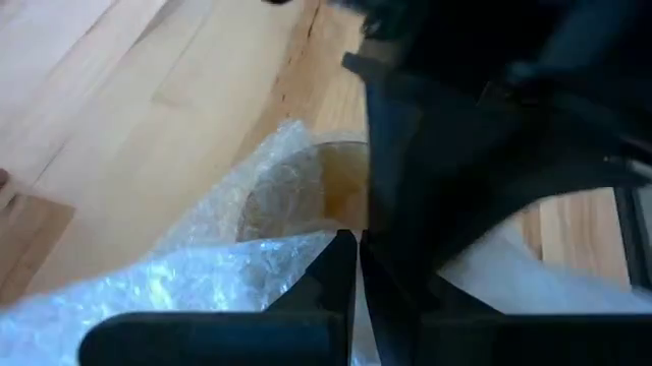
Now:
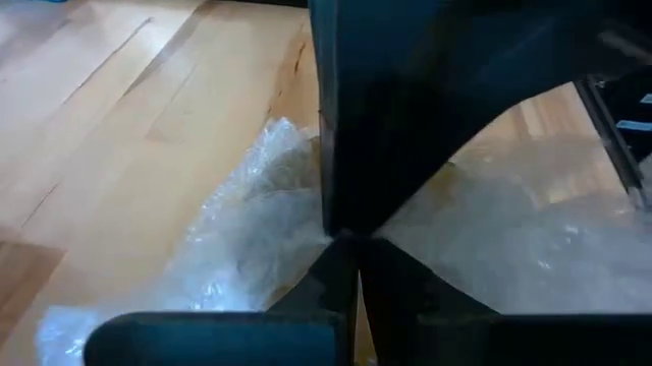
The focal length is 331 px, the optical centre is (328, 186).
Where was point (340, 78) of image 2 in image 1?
moved
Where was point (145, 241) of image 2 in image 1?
[149, 206]
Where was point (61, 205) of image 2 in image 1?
[70, 163]
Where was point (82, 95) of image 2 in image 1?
[87, 45]
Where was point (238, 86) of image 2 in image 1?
[246, 50]
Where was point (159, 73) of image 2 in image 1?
[166, 27]
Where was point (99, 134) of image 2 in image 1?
[105, 91]
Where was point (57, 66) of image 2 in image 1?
[60, 8]
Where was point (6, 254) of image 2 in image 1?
[22, 207]
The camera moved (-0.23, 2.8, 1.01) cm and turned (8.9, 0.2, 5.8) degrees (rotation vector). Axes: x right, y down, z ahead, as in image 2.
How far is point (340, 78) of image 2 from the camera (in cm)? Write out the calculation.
Match in image 1: it moved, so can't triangulate
Estimated depth: about 8.6 cm
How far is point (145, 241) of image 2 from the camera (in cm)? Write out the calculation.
Match in image 1: (149, 206)
Lens distortion: small
With the camera's turn undone = (149, 206) rotated by (-8.9, -0.2, -5.8) degrees = (148, 277)
Parallax in y = 277 - 241 = 36 px
Pixels from centre = 277 - 186 = 91 px
Depth = (focal length * move down - pixels from centre * move ahead) / parallax = (331 * 2.8 - 91 * 1.01) / 36 = (926.8 - 91.91) / 36 = 834.89 / 36 = 23.2 cm
